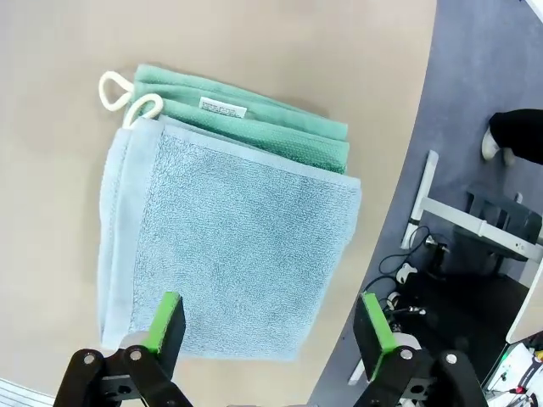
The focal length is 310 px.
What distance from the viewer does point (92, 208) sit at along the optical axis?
21.9 centimetres

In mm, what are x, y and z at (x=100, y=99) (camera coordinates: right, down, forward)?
(-131, -84, 199)

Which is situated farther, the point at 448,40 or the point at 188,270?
the point at 448,40

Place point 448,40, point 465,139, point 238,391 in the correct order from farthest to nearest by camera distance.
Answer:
1. point 465,139
2. point 448,40
3. point 238,391

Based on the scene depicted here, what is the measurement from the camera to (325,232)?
21.9cm

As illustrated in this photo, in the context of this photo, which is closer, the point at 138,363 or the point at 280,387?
the point at 138,363

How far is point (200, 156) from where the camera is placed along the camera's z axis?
18.8cm

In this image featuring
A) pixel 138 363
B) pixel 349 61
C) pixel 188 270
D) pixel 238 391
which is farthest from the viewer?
pixel 238 391

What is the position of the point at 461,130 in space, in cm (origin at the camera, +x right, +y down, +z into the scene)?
(98.7, -41.6, 135.6)

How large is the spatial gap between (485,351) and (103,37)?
1.29 metres

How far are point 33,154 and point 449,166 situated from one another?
1639 mm

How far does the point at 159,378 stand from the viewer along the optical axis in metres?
0.08

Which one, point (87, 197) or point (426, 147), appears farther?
point (426, 147)

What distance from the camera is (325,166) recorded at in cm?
23.5

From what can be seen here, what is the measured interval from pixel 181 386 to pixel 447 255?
153.9cm

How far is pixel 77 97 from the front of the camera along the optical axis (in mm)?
193

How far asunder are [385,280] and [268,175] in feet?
4.75

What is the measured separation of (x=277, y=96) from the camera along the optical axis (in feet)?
0.78

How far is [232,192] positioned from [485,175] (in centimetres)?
182.6

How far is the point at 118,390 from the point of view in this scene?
0.08 metres

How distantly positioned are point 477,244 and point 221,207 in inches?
73.81

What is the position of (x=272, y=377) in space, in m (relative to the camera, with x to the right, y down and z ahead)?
(0.000, 0.193, 0.318)

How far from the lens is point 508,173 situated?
155.9 centimetres
